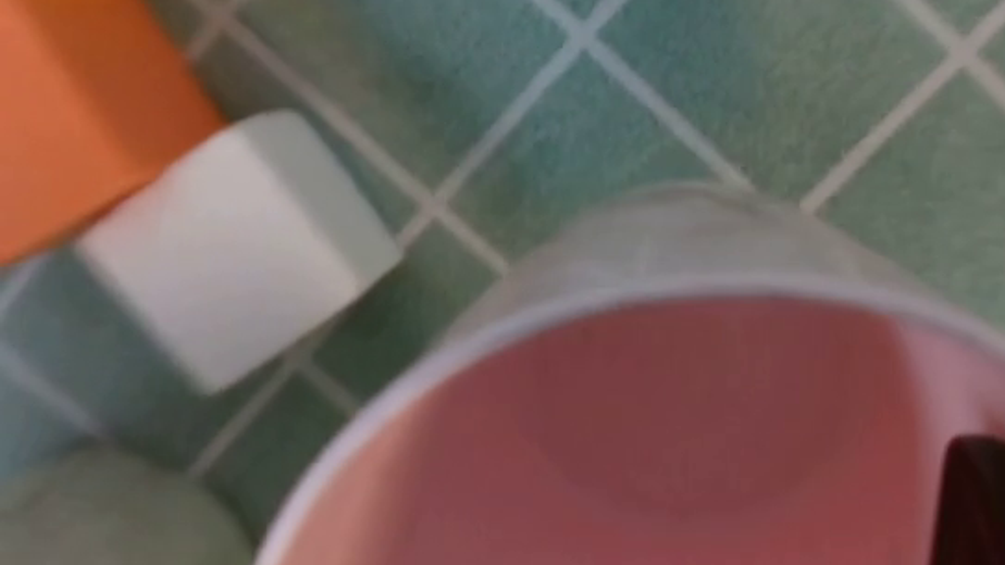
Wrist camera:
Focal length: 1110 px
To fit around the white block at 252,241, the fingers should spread 39 mm.
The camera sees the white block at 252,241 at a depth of 167 mm.
